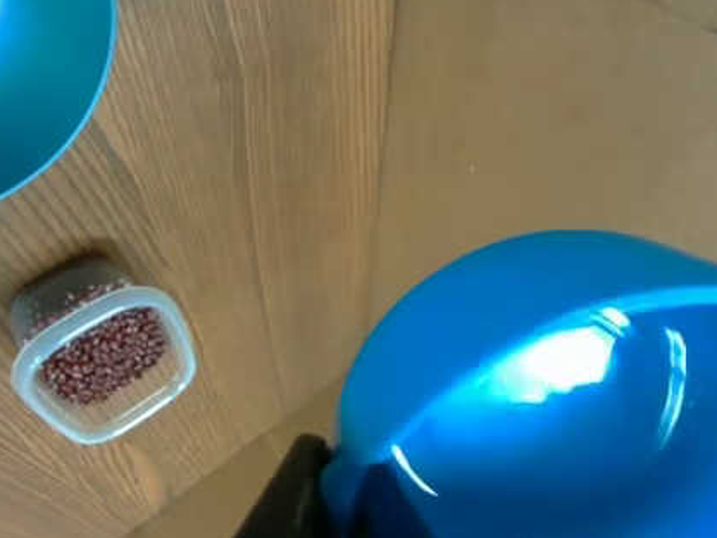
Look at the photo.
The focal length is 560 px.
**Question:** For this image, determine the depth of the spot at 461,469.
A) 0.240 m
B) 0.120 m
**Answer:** B

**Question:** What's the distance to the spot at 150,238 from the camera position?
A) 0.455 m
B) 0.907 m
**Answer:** A

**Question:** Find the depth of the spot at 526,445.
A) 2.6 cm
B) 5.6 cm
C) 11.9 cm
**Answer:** C

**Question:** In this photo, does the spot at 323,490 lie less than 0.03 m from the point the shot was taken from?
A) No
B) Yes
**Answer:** A

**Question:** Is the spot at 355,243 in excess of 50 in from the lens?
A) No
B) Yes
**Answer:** A

